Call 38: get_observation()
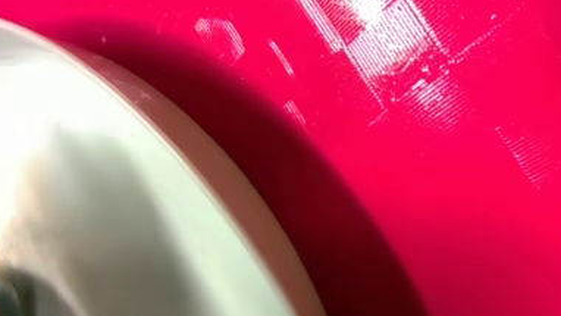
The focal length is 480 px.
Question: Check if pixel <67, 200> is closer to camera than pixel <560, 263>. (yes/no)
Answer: No

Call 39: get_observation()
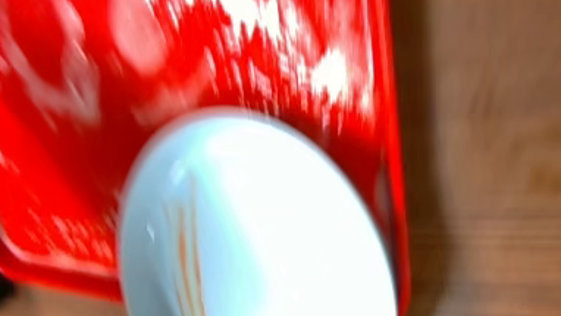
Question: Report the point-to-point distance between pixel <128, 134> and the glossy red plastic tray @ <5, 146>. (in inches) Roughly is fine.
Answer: 6

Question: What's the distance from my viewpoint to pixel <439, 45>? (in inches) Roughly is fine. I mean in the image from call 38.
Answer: 3

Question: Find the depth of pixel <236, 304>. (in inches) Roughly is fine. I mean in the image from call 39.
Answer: 11

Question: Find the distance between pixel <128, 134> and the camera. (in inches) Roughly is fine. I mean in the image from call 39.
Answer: 12

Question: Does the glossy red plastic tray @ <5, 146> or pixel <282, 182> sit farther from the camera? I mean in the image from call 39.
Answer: glossy red plastic tray @ <5, 146>

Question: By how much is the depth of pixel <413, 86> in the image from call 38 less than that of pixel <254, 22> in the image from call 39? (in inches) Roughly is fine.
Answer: 6

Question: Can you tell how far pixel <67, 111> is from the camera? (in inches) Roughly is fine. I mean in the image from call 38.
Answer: 5

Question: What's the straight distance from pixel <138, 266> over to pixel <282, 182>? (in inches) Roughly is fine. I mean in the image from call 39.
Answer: 5

